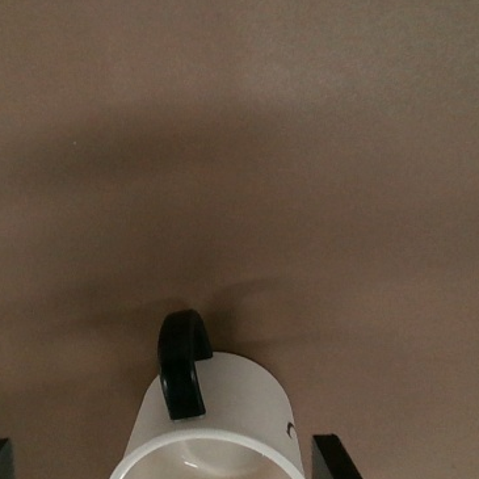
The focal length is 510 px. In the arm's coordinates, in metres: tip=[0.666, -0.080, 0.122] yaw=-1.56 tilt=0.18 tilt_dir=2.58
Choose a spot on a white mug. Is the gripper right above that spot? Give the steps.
White mug: pixel (214, 475)
Spot straight below the gripper: (183, 362)
Error right in the image: about 0.009 m
Error up in the image: about -0.108 m
Image right, in the arm's axes = (cos(yaw), sin(yaw)) = (cos(-1.56), sin(-1.56)) = (0.011, -1.000)
Image up, in the arm's axes = (-sin(yaw), cos(yaw)) = (1.000, 0.011)
Move = error right * image right + error up * image up = 0.009 * (0.011, -1.000) + (-0.108) * (1.000, 0.011) = (-0.108, -0.010) m
Goal = tip + move = (0.666, -0.080) + (-0.108, -0.010) = (0.558, -0.090) m
Distance to move = sqrt((-0.108)^2 + (-0.010)^2) = 0.108 m
Lined up (within 0.02 m)? 0.108 >= 0.02, so no
